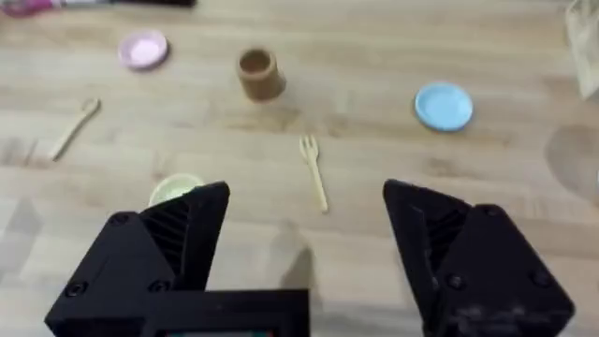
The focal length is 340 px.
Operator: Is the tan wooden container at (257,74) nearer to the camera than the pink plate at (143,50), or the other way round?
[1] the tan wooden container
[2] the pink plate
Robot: 1
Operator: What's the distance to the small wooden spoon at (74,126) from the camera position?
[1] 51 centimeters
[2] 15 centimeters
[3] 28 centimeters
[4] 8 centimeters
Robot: 1
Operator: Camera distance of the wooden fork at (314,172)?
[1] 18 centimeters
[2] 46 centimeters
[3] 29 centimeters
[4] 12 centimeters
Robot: 2
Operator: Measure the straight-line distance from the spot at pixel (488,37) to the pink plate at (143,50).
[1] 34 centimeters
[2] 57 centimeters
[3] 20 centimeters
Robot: 2
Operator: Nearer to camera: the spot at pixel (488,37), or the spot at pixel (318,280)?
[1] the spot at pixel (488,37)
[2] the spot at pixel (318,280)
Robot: 2
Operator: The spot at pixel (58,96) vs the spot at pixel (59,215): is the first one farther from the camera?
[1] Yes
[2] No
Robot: 1
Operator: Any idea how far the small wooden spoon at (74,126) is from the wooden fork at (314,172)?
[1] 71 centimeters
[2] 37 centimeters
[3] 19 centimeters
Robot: 2
